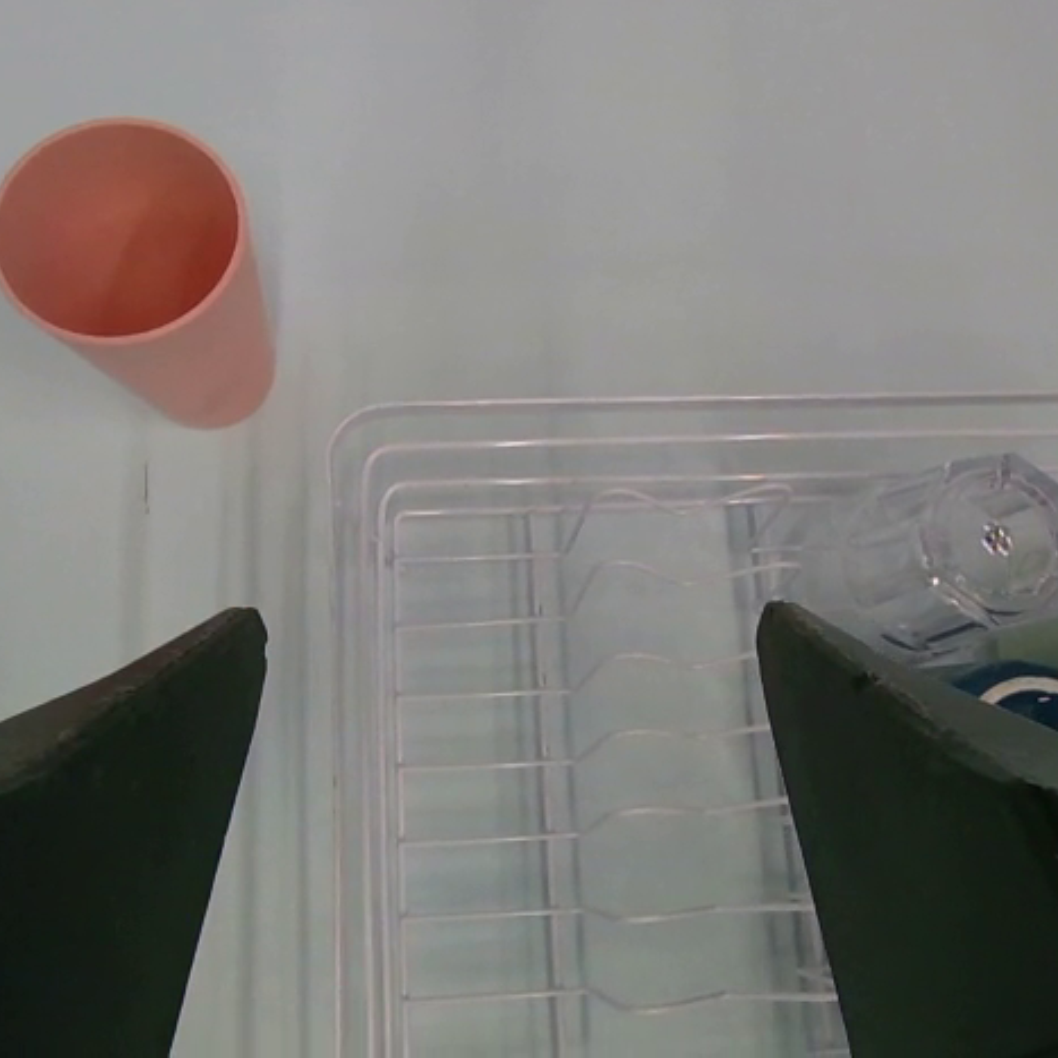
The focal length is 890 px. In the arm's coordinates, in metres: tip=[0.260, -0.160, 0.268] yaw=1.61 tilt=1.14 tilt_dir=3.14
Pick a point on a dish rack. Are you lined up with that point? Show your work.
Dish rack: at (569, 866)
Where the gripper would land, going straight down: (466, 709)
Error right in the picture ≈ 0.045 m
Error up in the picture ≈ -0.068 m
Picture right, in the arm's axes = (cos(yaw), sin(yaw)) = (cos(1.61), sin(1.61)) = (-0.039, 0.999)
Picture up, in the arm's axes = (-sin(yaw), cos(yaw)) = (-0.999, -0.039)
Move = error right × picture right + error up × picture up = 0.045 × (-0.039, 0.999) + (-0.068) × (-0.999, -0.039) = (0.066, 0.048) m
New position = tip + move = (0.260, -0.160) + (0.066, 0.048) = (0.326, -0.112) m
Length of the move = √(0.066² + 0.048²) = 0.082 m
Lined up (within 0.02 m)? 0.082 ≥ 0.02, so no
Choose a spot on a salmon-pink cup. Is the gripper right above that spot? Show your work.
Salmon-pink cup: at (116, 225)
Where the gripper would land, going straight down: (466, 709)
Error right in the picture ≈ -0.143 m
Error up in the picture ≈ 0.185 m
Picture right, in the arm's axes = (cos(yaw), sin(yaw)) = (cos(1.61), sin(1.61)) = (-0.039, 0.999)
Picture up, in the arm's axes = (-sin(yaw), cos(yaw)) = (-0.999, -0.039)
Move = error right × picture right + error up × picture up = -0.143 × (-0.039, 0.999) + 0.185 × (-0.999, -0.039) = (-0.179, -0.150) m
New position = tip + move = (0.260, -0.160) + (-0.179, -0.150) = (0.081, -0.310) m
Length of the move = √((-0.179)² + (-0.150)²) = 0.234 m
Lined up (within 0.02 m)? 0.234 ≥ 0.02, so no
